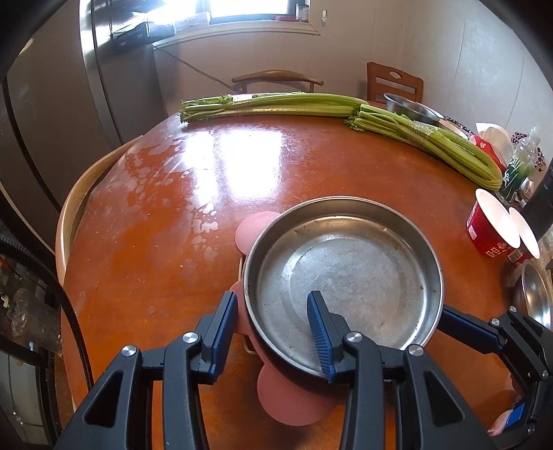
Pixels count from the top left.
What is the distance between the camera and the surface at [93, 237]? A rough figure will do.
Approx. 20 centimetres.
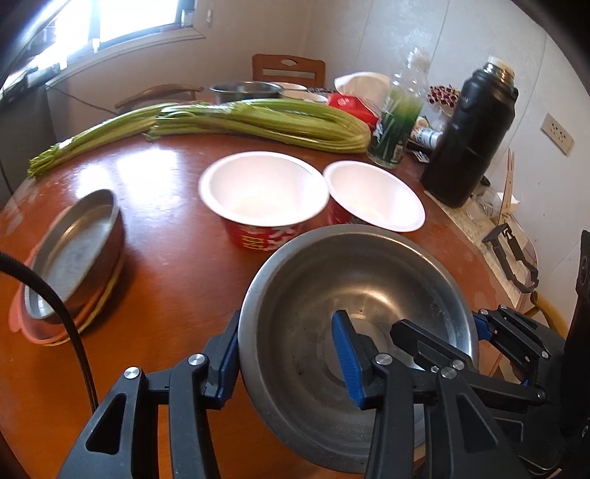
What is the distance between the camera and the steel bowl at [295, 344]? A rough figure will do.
Approx. 13 centimetres.
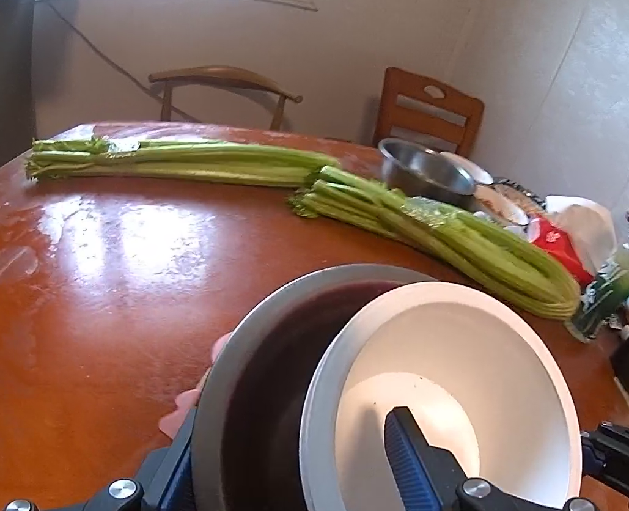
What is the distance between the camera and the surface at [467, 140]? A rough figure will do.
Approx. 126 centimetres.
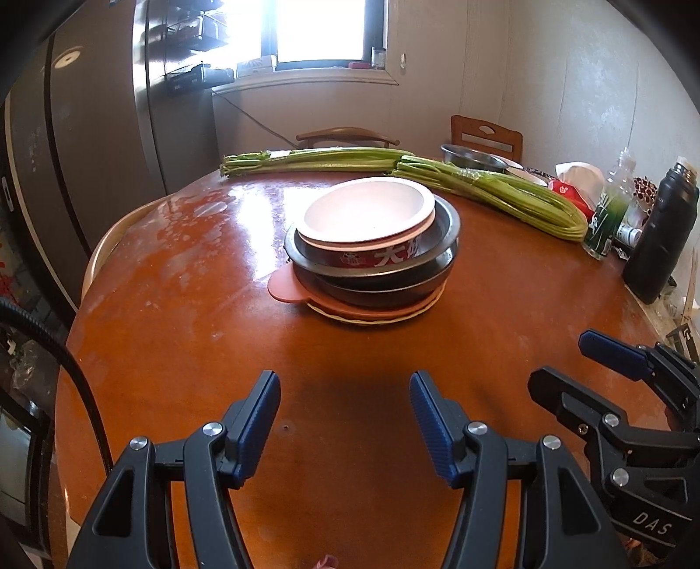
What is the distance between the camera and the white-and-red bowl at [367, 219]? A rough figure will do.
Approx. 22 centimetres.
